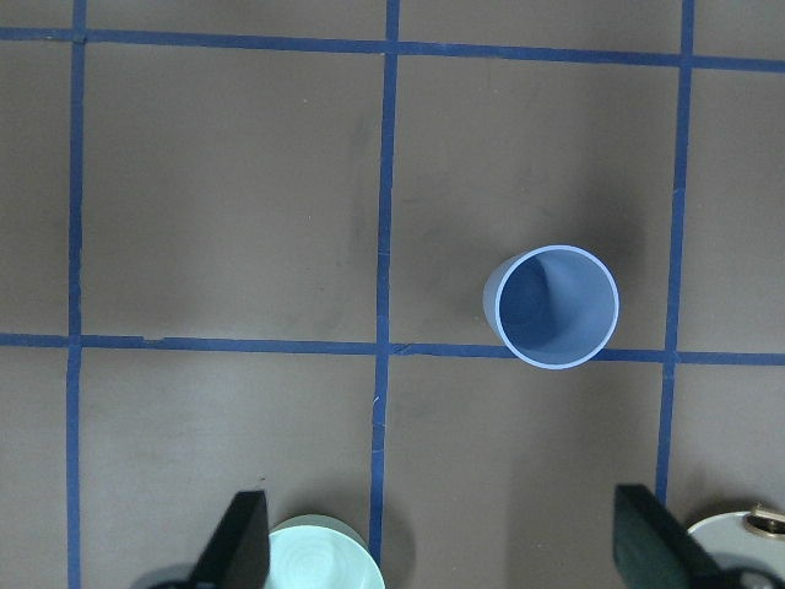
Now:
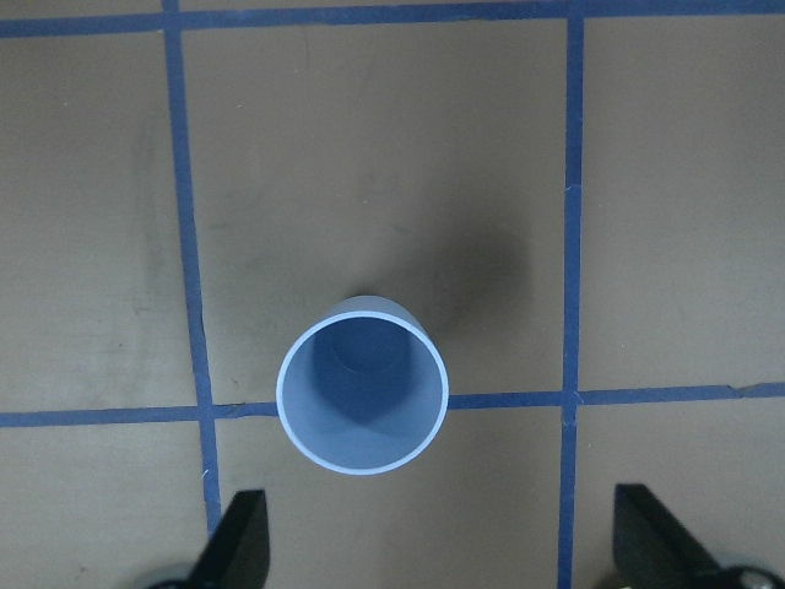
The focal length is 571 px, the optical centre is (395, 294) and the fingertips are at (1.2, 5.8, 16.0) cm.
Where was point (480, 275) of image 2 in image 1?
[604, 253]
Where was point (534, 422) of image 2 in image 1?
[640, 374]
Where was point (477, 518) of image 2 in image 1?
[591, 452]
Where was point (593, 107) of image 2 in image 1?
[696, 132]
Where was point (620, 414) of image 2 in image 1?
[709, 372]
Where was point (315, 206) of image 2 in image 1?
[483, 191]
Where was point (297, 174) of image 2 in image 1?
[472, 166]
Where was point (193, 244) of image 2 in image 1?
[388, 214]
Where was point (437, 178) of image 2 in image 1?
[577, 176]
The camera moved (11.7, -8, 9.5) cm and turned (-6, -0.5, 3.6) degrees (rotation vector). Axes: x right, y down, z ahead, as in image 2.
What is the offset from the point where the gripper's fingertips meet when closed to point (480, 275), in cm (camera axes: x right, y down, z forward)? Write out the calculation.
Same point in image 1: (604, 253)
Lens distortion: small
With the camera's turn undone = (604, 253) rotated by (6, 0.5, -3.6) degrees = (608, 178)
Disparity in x = 608 - 480 = 128 px
Pixels from centre = 608 - 395 = 213 px
Depth = (focal length * move right - pixels from centre * move ahead) / disparity = (571 * 11.7 - 213 * 9.5) / 128 = (6680.7 - 2023.5) / 128 = 4657.2 / 128 = 36.4 cm
Right of the camera = (x - centre x) * depth / focal length = (480 - 395) * 36.4 / 571 = 5.4 cm
Down from the camera = (y - centre y) * depth / focal length = (275 - 294) * 36.4 / 571 = -1.2 cm
From the fingertips = (right, down, depth) - fingertips = (5.4, -1.2, 36.4) - (1.2, 5.8, 16.0) = (4.2, -7.0, 20.4) cm
Between the fingers? no
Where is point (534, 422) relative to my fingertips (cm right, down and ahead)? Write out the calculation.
Same point in image 1: (640, 374)
Lens distortion: small
With the camera's turn undone = (640, 374) rotated by (6, 0.5, -3.6) degrees = (647, 298)
Disparity in y = 298 - 422 = -124 px
Pixels from centre = 298 - 294 = 4 px
Depth = (focal length * move down - pixels from centre * move ahead) / disparity = (571 * (-8) - 4 * 9.5) / (-124) = (-4568 - 38) / (-124) = -4606 / (-124) = 37.1 cm
Right of the camera = (x - centre x) * depth / focal length = (534 - 395) * 37.1 / 571 = 9.0 cm
Down from the camera = (y - centre y) * depth / focal length = (422 - 294) * 37.1 / 571 = 8.3 cm
From the fingertips = (right, down, depth) - fingertips = (9.0, 8.3, 37.1) - (1.2, 5.8, 16.0) = (7.8, 2.5, 21.1) cm
Between the fingers? no
